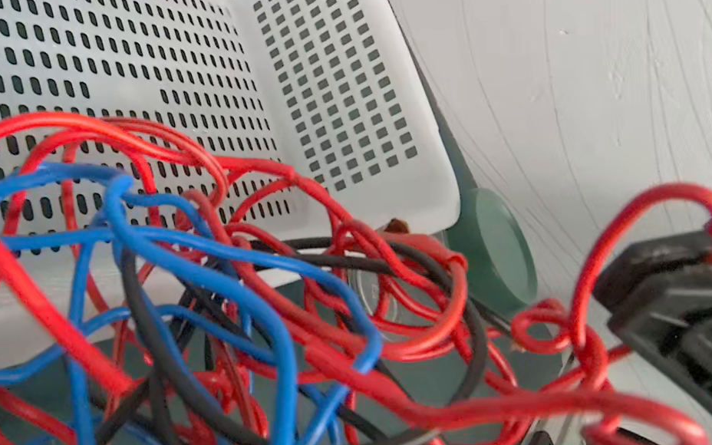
From where the picture was taken, pixel (x=342, y=25) is about 38.7 centimeters away.
In the real scene, pixel (x=646, y=253) and pixel (x=555, y=225) are separated by 64.0 centimeters, point to point.
Between pixel (x=555, y=225) and pixel (x=466, y=248), the object deeper in the scene is pixel (x=555, y=225).
Out of pixel (x=638, y=105) and pixel (x=646, y=253), the one further from the camera is pixel (x=638, y=105).
Relative to pixel (x=643, y=248), pixel (x=627, y=168) is further back by 56.6 centimeters.
The distance of pixel (x=342, y=25) from pixel (x=643, y=248) is about 30.9 centimeters.
